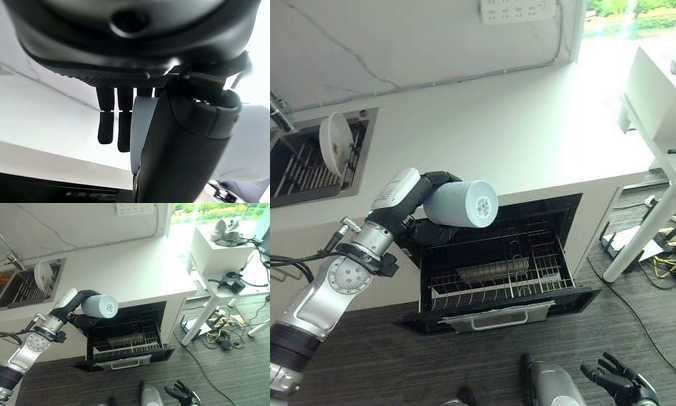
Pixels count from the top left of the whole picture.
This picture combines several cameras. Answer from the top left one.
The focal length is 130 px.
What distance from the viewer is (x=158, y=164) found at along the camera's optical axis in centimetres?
7.6

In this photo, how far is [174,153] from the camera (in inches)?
2.76

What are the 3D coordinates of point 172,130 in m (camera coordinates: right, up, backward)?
(0.016, -0.012, -0.067)

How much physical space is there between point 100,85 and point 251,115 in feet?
0.360

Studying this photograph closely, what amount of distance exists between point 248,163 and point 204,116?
0.069 m

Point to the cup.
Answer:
[141, 131]

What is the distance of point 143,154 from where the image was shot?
8.7 cm

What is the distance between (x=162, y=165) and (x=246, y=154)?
0.066m

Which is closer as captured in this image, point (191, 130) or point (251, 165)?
point (191, 130)

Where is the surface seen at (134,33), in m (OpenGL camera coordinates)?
(-0.002, 0.028, -0.050)

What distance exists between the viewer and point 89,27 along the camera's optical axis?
0.049 m

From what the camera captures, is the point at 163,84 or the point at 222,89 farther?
the point at 163,84

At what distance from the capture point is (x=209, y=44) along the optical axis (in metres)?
0.051

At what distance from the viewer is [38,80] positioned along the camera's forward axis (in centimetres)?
58.1

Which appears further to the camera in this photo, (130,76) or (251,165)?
(251,165)

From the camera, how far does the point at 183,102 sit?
0.062m

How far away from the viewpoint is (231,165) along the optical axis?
0.095 meters

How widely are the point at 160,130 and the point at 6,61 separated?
0.758 metres
